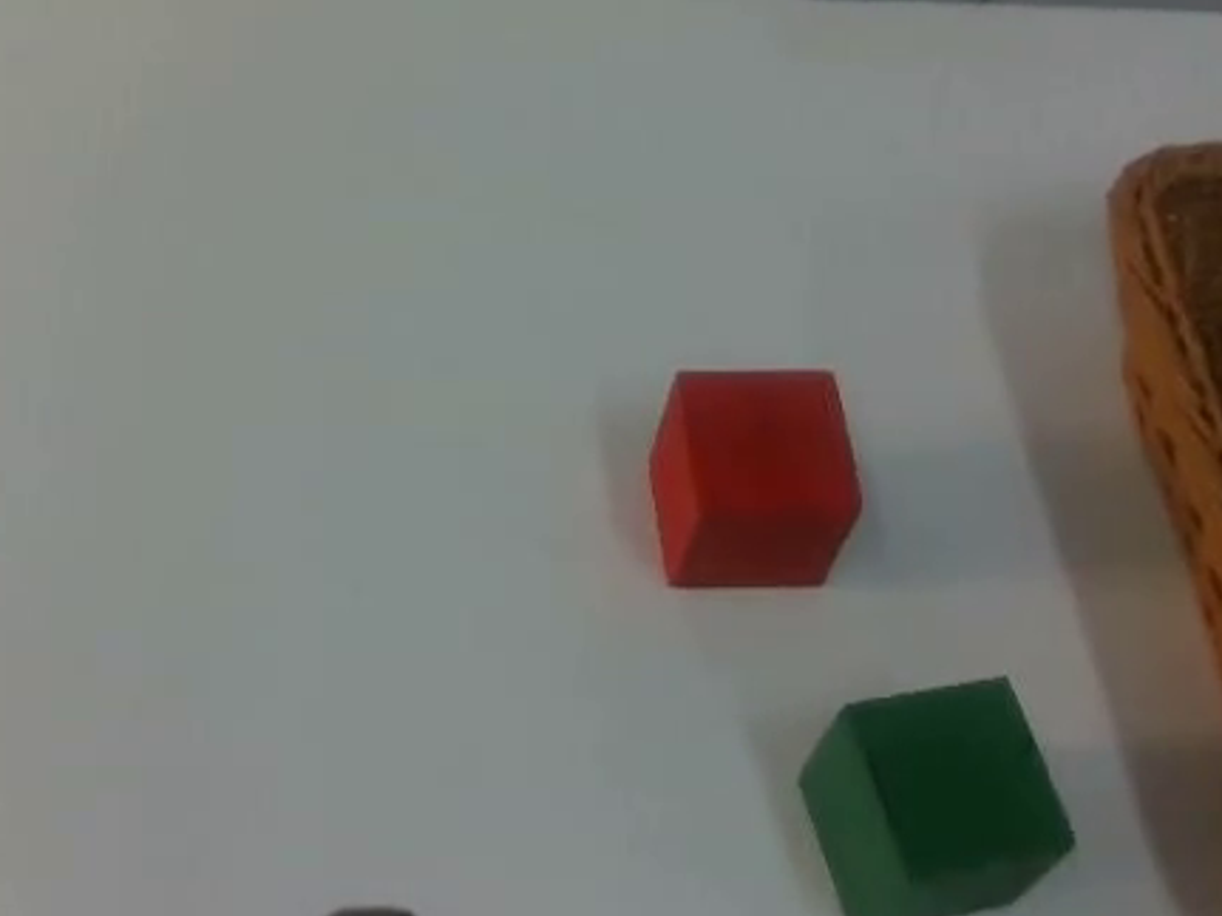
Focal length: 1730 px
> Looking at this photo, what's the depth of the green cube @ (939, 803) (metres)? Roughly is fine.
0.46
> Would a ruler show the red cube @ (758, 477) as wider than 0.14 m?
No.
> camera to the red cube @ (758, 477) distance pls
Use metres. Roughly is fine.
0.50
